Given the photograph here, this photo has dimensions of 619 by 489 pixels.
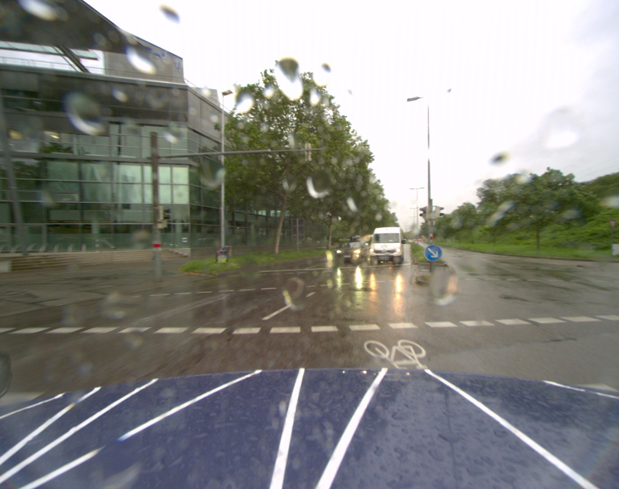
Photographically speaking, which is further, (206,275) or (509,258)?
(509,258)

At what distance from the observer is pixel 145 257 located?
20348 mm

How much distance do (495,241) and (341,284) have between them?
42.9m

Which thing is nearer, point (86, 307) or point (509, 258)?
point (86, 307)

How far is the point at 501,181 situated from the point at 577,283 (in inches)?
2274

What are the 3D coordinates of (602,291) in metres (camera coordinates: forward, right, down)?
(8.07, 9.30, 1.50)

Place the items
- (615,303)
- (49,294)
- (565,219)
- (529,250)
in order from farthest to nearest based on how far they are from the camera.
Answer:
(529,250)
(565,219)
(49,294)
(615,303)

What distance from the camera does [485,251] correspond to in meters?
31.4

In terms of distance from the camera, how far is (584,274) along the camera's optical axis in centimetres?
1177

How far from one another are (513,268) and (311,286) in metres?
12.3

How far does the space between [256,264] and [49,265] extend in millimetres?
12803

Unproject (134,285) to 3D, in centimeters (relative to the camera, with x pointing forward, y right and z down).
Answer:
(978, -716, 168)

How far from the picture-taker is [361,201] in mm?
33738

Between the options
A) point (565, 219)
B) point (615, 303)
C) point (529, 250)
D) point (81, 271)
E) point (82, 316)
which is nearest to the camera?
point (82, 316)

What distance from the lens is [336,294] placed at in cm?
795

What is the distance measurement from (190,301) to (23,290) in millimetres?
6785

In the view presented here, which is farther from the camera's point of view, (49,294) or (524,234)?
(524,234)

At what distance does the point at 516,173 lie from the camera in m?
53.0

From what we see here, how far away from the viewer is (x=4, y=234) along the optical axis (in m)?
20.7

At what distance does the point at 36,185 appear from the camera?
25.6 meters

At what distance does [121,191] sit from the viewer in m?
31.4

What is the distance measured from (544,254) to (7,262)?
3839cm

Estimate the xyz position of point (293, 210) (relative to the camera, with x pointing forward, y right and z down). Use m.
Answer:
(30.39, -2.05, -4.16)
